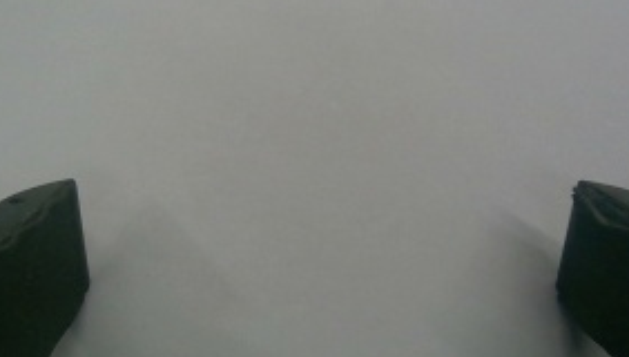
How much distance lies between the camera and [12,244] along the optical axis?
0.193 feet

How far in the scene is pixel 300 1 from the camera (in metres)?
0.129

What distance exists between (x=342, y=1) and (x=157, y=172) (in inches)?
2.66

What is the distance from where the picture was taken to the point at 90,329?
0.293ft

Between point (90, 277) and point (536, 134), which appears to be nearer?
point (90, 277)

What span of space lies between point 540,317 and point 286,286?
4.9 centimetres

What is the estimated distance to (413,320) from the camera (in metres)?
0.095

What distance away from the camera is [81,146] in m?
0.106

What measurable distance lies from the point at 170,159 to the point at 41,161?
29 millimetres

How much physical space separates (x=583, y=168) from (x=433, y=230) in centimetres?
3.8

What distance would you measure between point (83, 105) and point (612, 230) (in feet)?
0.354

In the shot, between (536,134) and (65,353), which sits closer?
(65,353)

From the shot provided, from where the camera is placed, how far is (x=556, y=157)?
0.371ft

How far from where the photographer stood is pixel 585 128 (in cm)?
11.7

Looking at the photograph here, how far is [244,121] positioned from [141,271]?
0.040m

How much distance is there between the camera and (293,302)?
0.310 ft

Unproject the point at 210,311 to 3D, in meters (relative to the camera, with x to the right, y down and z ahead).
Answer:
(-0.020, 0.026, 0.093)

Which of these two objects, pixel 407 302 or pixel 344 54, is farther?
pixel 344 54

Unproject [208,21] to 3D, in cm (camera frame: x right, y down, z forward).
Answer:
(-2.8, -4.1, 12.4)

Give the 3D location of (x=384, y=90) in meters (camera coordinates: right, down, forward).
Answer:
(0.017, -0.021, 0.118)

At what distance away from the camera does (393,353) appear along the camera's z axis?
9.2 centimetres
